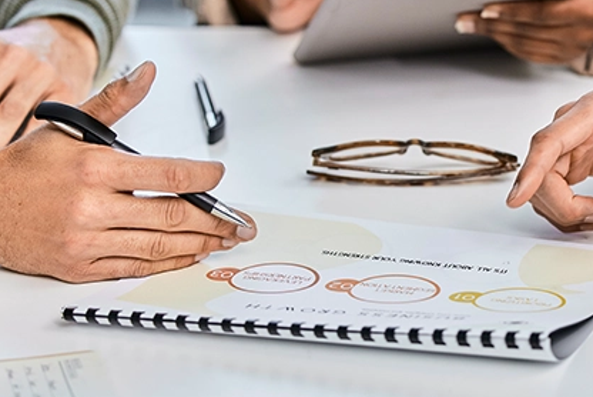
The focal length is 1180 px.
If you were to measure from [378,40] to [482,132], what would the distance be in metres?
0.24

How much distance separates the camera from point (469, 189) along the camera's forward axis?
3.56 ft

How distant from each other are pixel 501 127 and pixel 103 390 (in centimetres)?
61

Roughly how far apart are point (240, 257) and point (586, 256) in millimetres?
272

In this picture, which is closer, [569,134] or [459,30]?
[569,134]

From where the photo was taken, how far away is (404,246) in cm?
94

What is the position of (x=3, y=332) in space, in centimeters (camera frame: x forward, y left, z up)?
(86, 21, -10)

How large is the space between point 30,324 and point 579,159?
49cm

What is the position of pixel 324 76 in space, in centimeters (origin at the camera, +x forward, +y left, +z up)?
(143, -3, 15)

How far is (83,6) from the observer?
4.82 feet

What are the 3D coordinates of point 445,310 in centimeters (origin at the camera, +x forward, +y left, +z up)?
(81, -10, -8)

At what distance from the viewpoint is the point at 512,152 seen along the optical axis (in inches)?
45.8

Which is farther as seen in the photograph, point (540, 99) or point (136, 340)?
point (540, 99)

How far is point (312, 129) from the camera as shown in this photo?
1254 mm

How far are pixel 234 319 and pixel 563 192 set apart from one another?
308mm

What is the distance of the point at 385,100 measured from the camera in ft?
4.38

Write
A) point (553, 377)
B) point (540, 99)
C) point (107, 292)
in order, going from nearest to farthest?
point (553, 377), point (107, 292), point (540, 99)

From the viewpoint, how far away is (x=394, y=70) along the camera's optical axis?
1438 millimetres

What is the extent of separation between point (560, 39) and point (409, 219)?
46 cm

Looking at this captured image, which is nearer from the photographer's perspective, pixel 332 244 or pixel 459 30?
pixel 332 244

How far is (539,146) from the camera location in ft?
3.18

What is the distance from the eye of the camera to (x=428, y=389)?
2.43 feet

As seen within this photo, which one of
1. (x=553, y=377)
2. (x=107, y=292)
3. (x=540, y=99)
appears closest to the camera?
(x=553, y=377)
